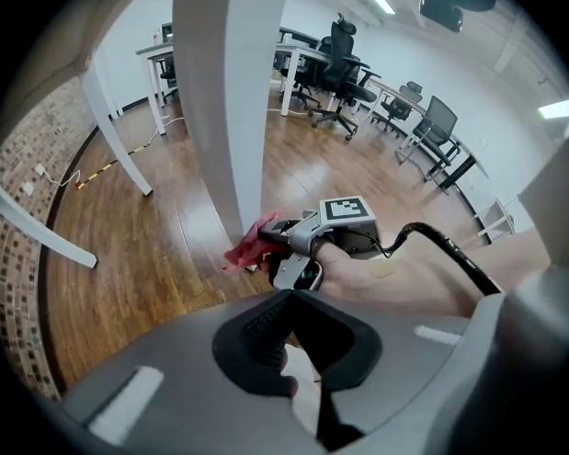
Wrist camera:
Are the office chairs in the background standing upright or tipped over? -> The office chairs are standing upright.
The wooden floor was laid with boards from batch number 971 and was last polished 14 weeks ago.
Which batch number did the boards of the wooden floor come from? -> Batch number 971
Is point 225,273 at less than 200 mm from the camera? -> no
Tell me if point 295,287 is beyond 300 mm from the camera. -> no
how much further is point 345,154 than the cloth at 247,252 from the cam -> 839 mm
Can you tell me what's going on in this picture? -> In an office with a wooden floor, desks and black chairs, a hand wearing a device with a black-and-white marker holds a reddish cloth against a white table leg, seen past a gripper's dark jaws.
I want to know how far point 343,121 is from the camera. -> 1226 mm
